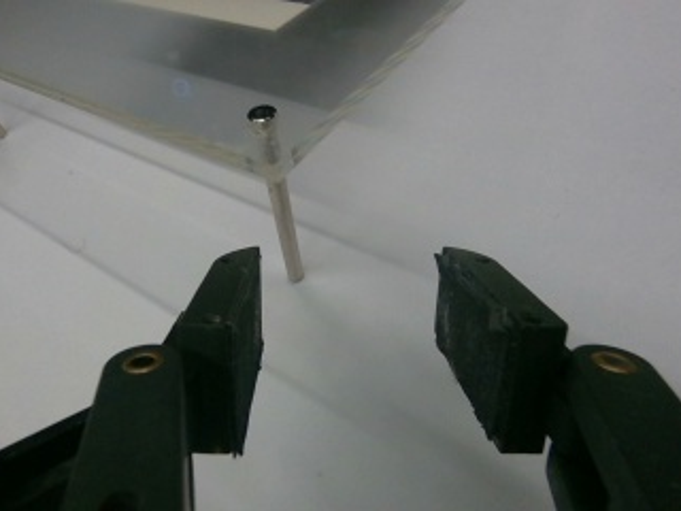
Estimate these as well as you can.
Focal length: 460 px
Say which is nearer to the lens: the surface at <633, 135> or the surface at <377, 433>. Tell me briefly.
The surface at <377, 433> sits closer.
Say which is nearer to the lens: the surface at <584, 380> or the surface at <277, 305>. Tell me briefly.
The surface at <584, 380> sits closer.
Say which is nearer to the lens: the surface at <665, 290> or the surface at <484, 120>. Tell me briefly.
The surface at <665, 290> sits closer.
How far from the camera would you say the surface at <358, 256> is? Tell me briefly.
Approximately 17.2 centimeters.
